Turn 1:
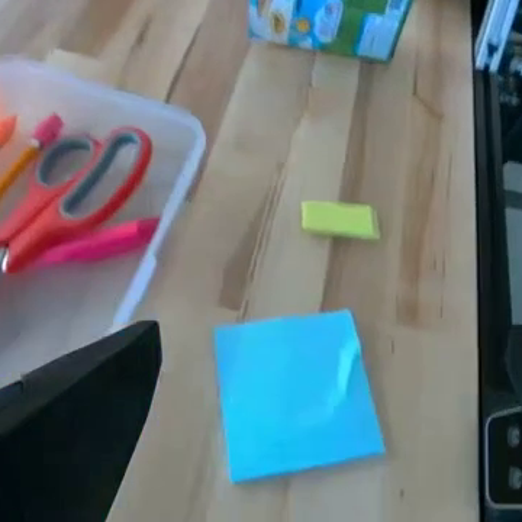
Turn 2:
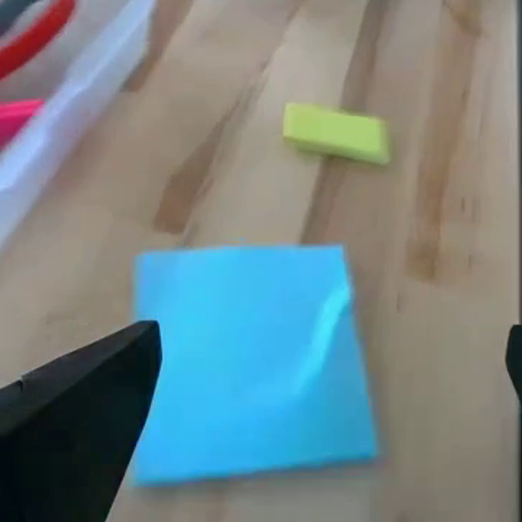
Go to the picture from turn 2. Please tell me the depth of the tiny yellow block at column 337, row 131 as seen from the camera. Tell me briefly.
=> 215 mm.
